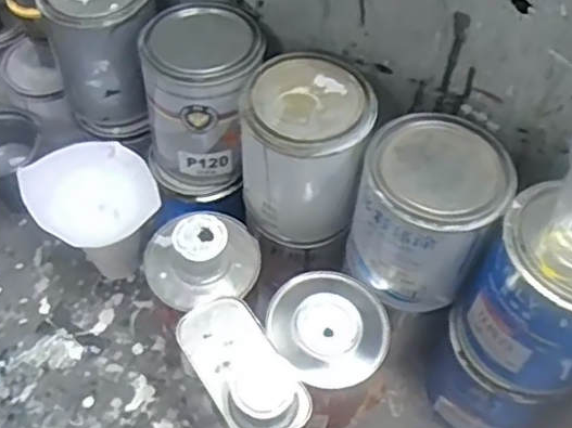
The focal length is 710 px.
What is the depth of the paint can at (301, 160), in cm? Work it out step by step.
Edge pixels: (308, 51), (308, 245)
Physical size ≈ 16.7 cm
Size in the image = 245 - 51 = 194 px
Distance = focal length · physical size / size in the image = 710 · 16.7 / 194 = 61.1 cm
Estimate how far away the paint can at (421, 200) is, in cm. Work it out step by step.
Edge pixels: (474, 122), (374, 293)
Physical size ≈ 15.7 cm
Size in the image = √((474 - 374)² + (293 - 122)²) = 198 px
Distance = focal length · physical size / size in the image = 710 · 15.7 / 198 = 56.3 cm
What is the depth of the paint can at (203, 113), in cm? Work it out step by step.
Edge pixels: (216, 2), (179, 196)
Physical size ≈ 18.1 cm
Size in the image = √((216 - 179)² + (196 - 2)²) = 197 px
Distance = focal length · physical size / size in the image = 710 · 18.1 / 197 = 65.2 cm
